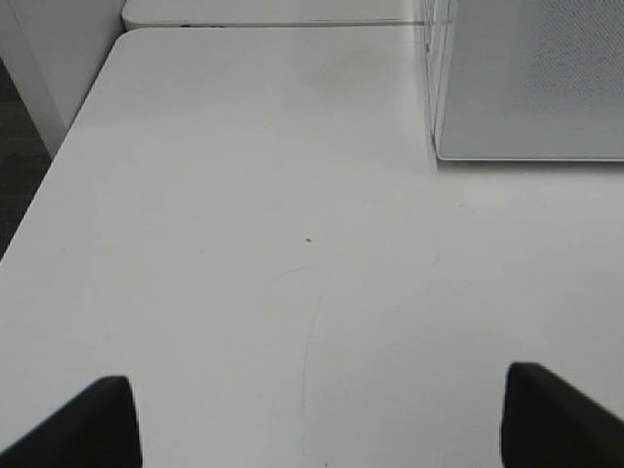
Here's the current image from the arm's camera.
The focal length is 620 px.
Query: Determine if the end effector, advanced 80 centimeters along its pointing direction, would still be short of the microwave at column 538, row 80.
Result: No
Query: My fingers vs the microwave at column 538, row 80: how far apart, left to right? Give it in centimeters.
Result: 16.6 to the right
